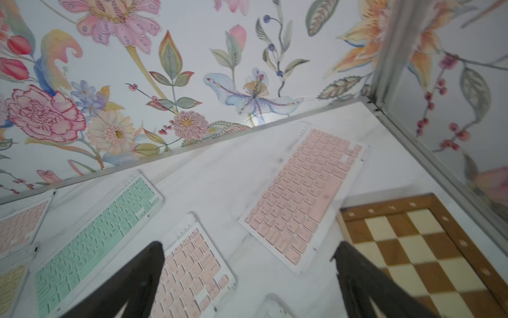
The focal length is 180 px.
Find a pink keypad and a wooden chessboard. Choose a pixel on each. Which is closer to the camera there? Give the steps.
Pink keypad: pixel (300, 193), depth ≈ 31.0 cm
Wooden chessboard: pixel (406, 233), depth ≈ 21.7 cm
Comparison: 21.7 < 31.0
Closer: wooden chessboard
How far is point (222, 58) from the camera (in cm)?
36.5
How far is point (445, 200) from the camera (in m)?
0.254
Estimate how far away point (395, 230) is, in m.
0.221
